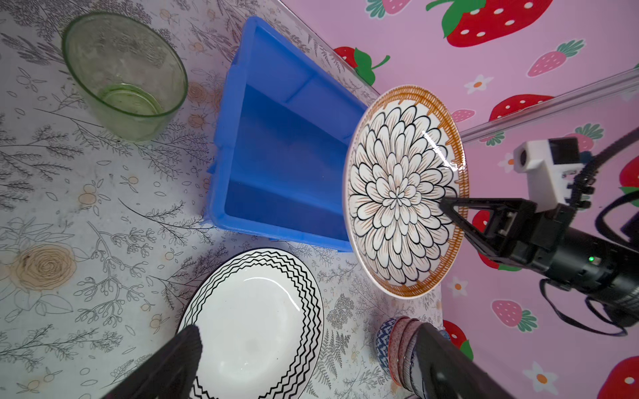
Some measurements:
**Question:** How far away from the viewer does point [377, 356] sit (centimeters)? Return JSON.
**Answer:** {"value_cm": 47.8}

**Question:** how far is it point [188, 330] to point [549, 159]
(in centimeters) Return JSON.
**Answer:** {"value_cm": 37.1}

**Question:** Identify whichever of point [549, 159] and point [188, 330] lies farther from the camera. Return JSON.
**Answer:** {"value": "point [549, 159]"}

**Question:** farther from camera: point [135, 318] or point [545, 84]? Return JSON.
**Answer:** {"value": "point [545, 84]"}

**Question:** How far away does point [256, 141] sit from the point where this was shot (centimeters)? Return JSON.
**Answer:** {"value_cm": 34.7}

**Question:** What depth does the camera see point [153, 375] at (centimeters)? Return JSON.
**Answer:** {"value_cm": 6.7}

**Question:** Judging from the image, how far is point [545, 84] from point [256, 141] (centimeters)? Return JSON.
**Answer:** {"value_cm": 78.4}

